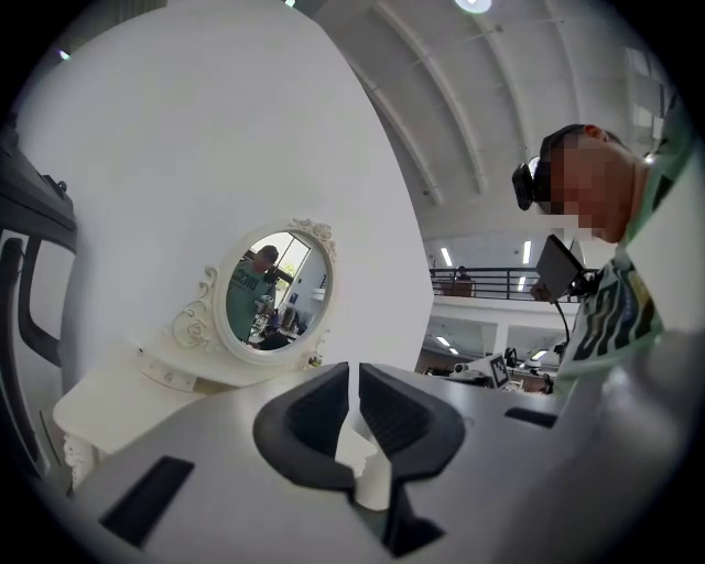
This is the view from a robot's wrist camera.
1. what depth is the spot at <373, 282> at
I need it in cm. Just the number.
110.5
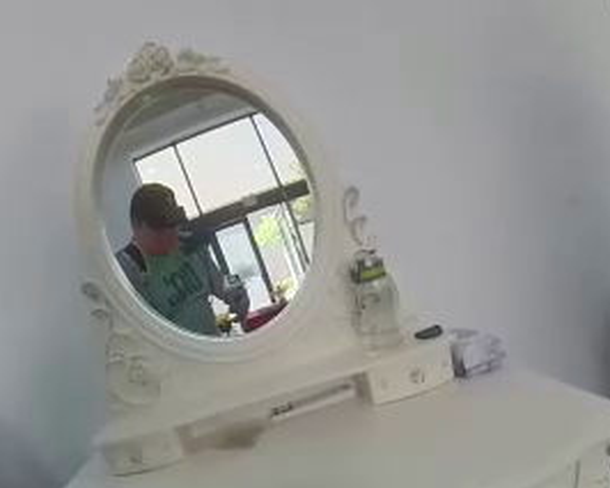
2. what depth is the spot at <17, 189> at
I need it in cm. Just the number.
65.6
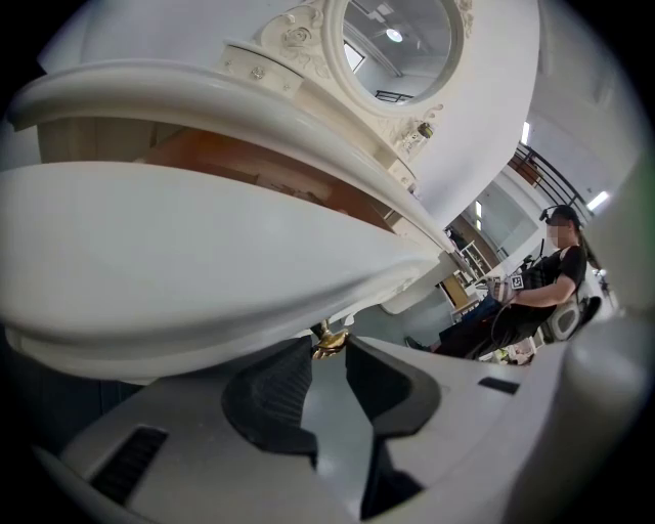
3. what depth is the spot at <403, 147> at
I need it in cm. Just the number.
46.7
